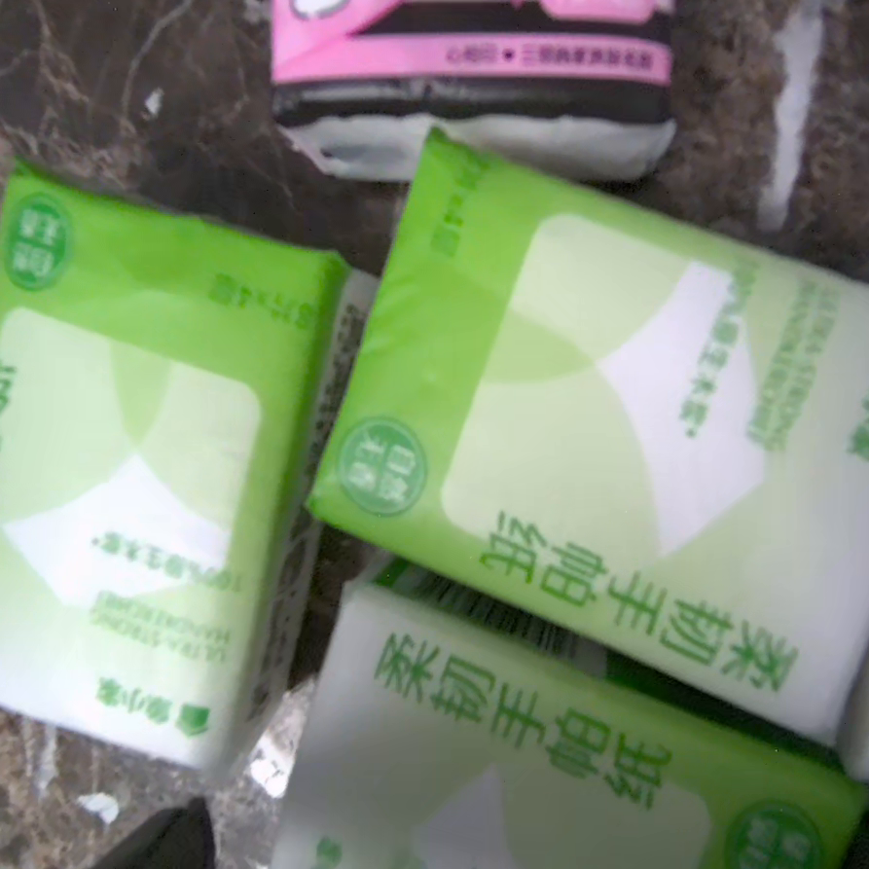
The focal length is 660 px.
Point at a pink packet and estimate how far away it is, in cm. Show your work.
Position in the image: (467, 11)
Edge pixels: (271, 21), (672, 21)
Size in the image = 672 - 271 = 401 px
Physical size ≈ 5.1 cm
Depth = focal length · physical size / size in the image = 660 · 5.1 / 401 = 8.4 cm
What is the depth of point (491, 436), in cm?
8.3
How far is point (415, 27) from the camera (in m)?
0.082
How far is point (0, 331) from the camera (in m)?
0.091
